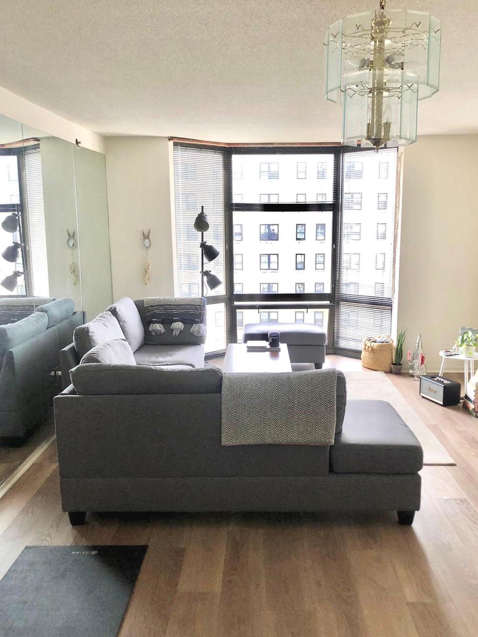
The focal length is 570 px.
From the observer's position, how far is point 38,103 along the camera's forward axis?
4.32m

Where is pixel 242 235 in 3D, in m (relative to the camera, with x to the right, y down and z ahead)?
(0.04, -0.98, 6.74)

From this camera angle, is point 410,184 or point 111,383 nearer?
point 111,383

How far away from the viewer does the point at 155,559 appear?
2.73 m

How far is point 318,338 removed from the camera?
235 inches

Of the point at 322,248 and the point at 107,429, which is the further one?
the point at 322,248

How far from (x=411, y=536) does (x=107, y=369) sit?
5.91ft

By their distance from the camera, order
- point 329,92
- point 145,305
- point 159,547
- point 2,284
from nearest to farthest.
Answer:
point 329,92 → point 159,547 → point 2,284 → point 145,305

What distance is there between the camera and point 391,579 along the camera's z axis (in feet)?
8.34

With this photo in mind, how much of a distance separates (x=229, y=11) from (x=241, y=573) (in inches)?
97.5

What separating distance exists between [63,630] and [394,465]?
67.2 inches

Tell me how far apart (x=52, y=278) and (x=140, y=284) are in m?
1.82

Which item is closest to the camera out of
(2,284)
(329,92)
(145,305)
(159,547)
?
(329,92)

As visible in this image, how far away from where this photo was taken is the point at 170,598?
8.01 feet

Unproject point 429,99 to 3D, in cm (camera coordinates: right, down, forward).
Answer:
(137, -157, 411)

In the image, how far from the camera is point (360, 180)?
643 centimetres

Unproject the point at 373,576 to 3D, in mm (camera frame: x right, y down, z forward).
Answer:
(616, 1183, 2572)

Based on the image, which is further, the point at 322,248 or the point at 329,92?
the point at 322,248

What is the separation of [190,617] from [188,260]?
4.59 meters

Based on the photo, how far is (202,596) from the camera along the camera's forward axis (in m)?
2.45

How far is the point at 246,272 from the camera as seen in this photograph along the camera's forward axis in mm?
6828

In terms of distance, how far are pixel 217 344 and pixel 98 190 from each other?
2.20m

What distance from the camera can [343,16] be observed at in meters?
2.50
